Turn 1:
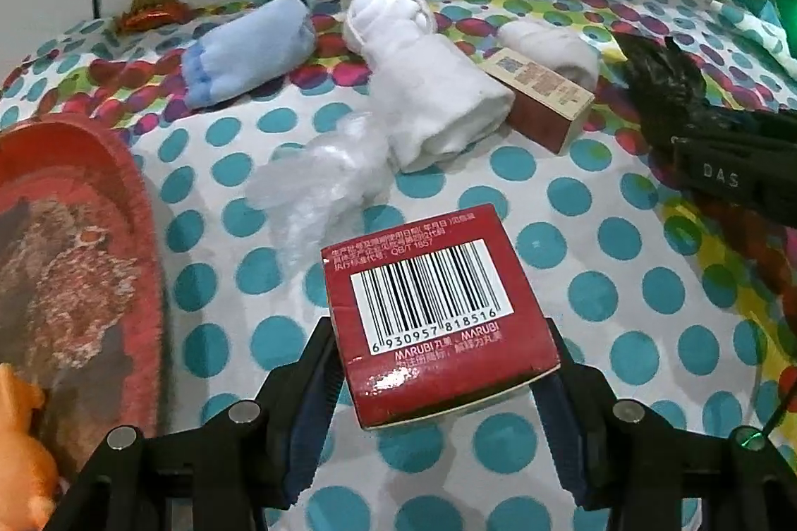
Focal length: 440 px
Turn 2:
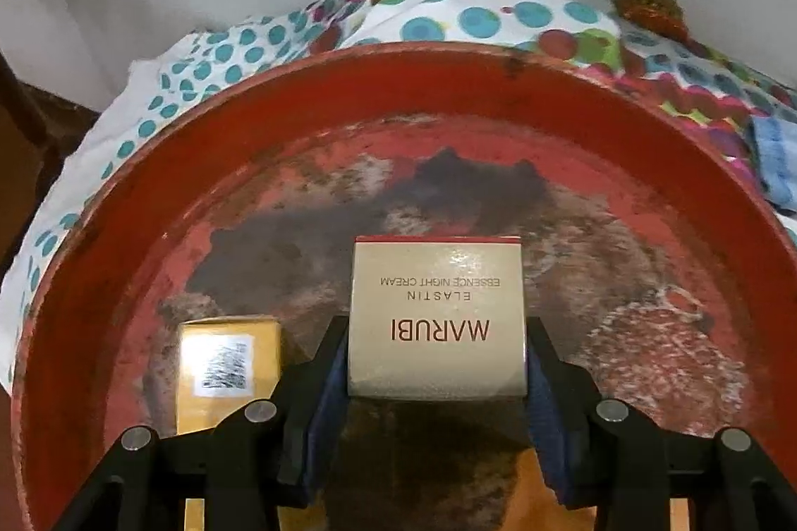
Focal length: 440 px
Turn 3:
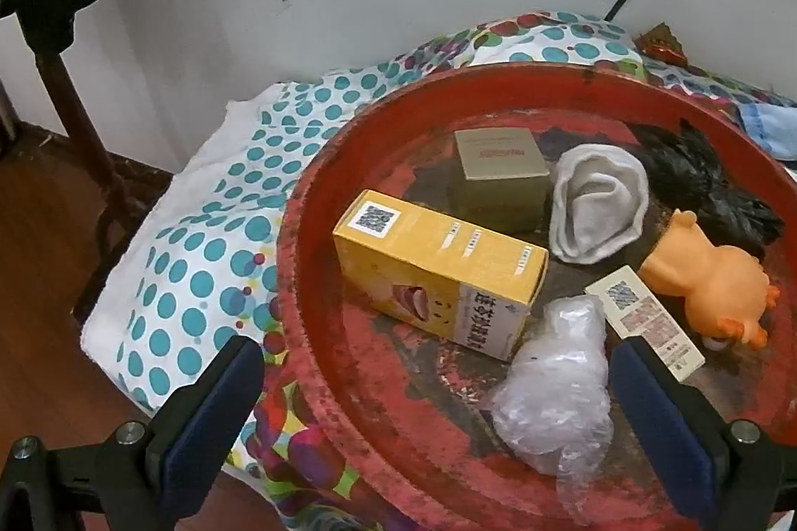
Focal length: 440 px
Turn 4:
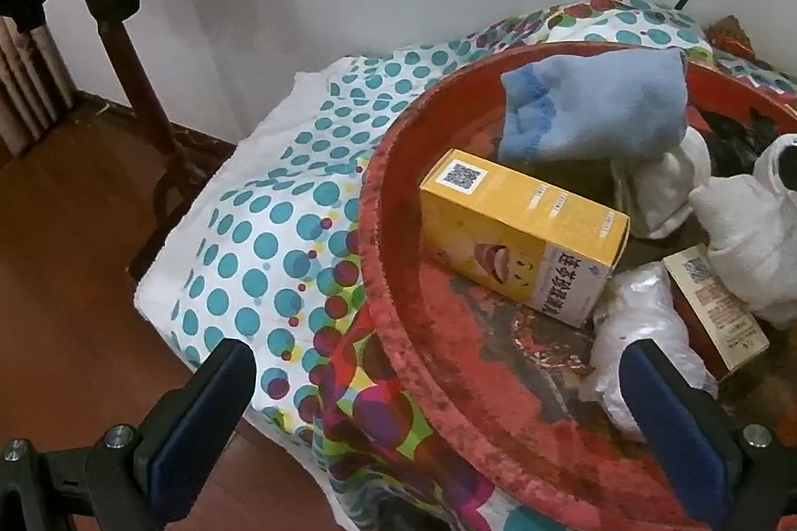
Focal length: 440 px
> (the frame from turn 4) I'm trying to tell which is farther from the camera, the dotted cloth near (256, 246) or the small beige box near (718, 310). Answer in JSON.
{"estimate": "dotted cloth"}
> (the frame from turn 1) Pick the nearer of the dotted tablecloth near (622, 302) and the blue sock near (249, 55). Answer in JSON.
{"estimate": "dotted tablecloth"}
